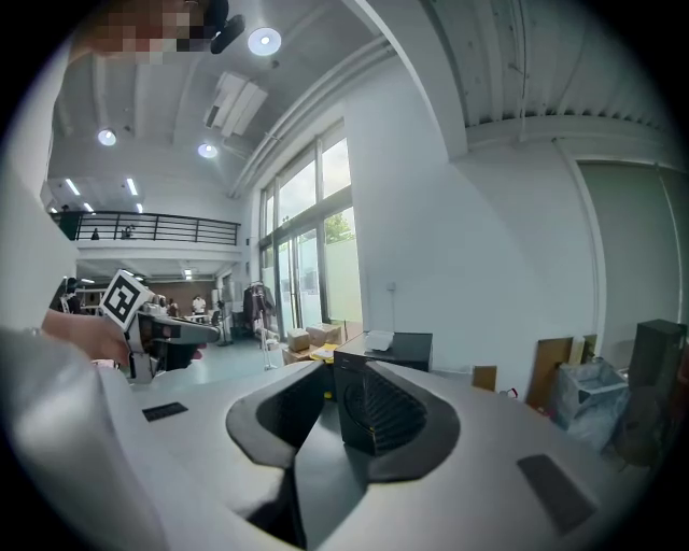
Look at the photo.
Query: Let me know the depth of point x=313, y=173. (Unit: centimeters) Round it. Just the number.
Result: 319
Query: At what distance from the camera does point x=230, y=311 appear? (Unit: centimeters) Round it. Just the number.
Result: 439
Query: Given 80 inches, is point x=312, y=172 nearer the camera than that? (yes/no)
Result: No
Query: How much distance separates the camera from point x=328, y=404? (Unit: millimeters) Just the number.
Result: 1533
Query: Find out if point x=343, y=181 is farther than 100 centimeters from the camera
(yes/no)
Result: Yes
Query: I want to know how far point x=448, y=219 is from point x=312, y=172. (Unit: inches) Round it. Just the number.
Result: 122
